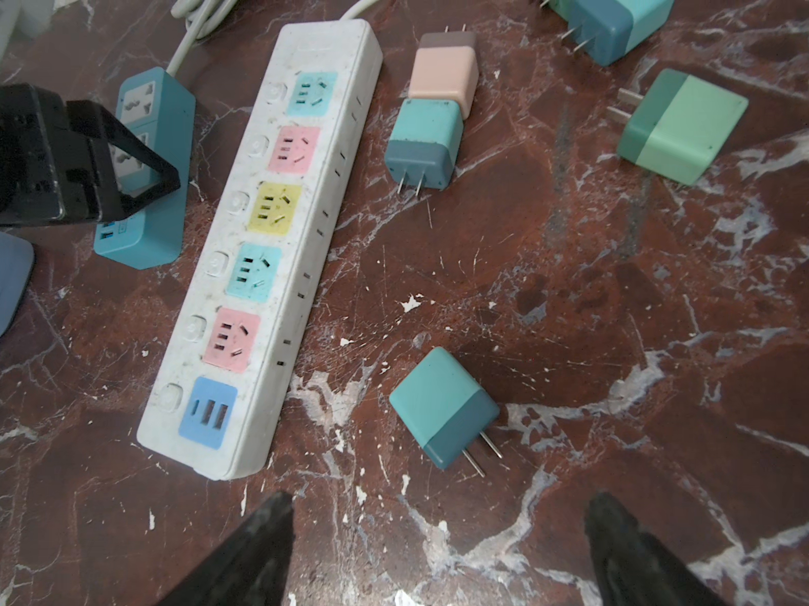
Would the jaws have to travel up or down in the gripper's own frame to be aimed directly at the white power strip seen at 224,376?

down

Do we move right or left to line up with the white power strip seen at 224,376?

left

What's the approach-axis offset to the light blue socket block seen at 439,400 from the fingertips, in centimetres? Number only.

8.0

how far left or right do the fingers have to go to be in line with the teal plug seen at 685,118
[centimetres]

right 13.3

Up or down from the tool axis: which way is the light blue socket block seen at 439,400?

down

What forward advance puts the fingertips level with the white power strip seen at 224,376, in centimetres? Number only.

11.2

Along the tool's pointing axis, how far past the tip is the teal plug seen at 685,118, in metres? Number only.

0.141

